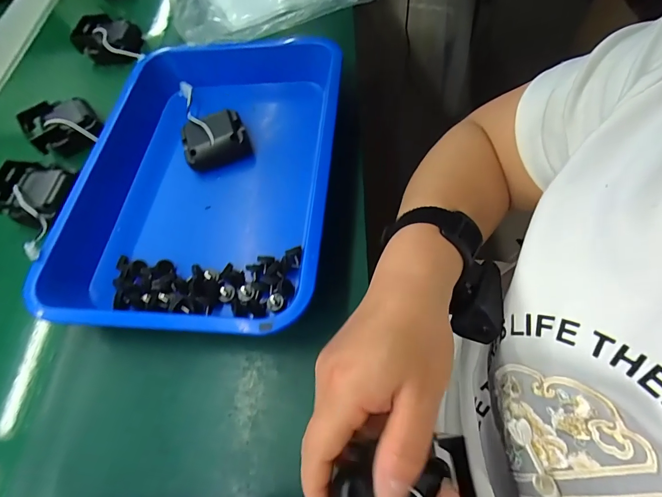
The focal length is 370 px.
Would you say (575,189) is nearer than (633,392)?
No

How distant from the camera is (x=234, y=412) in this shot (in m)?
0.301

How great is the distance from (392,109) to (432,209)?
2.991 ft

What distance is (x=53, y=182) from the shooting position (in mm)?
419

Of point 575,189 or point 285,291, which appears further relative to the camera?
point 285,291

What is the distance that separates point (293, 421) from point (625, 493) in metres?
0.207

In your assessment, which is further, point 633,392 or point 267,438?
point 267,438

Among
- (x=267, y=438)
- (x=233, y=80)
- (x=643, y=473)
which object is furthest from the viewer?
(x=233, y=80)

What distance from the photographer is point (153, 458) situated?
11.82 inches

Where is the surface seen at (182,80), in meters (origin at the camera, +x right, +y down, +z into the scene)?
(-0.195, -0.221, 0.480)

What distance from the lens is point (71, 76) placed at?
561 millimetres

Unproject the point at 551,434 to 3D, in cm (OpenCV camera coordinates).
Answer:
(12.4, 10.5, 20.5)

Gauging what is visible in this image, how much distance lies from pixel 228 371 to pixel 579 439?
0.831 ft

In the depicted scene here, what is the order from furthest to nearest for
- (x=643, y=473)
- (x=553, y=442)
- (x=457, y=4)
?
(x=457, y=4), (x=553, y=442), (x=643, y=473)

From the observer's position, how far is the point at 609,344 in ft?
0.630

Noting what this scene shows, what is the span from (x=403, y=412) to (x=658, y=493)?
0.399ft

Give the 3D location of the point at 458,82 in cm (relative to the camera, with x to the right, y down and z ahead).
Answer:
(36.8, -48.0, 105.6)

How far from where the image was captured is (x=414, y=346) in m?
0.185

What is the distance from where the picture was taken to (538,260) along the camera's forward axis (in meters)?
0.225

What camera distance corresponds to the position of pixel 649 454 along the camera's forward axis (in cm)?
17.3

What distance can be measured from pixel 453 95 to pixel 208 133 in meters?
0.909

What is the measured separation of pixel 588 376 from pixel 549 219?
3.57 inches

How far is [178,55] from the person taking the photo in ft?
1.525
